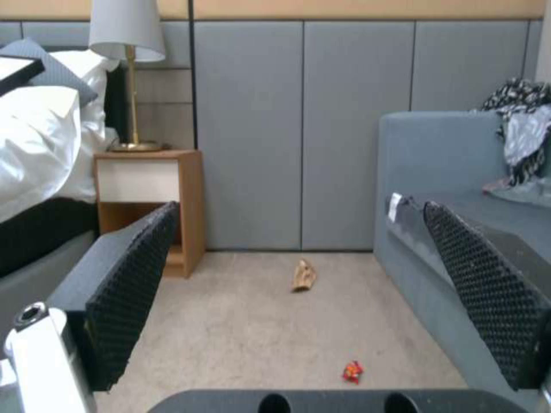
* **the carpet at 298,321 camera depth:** 1.00 m.
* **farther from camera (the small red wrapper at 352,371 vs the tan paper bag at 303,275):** The tan paper bag.
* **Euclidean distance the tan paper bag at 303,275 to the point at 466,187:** 0.80 m.
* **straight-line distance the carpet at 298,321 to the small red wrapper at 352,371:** 0.28 m.
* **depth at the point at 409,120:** 1.27 m.
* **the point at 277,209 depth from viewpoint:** 1.55 m.
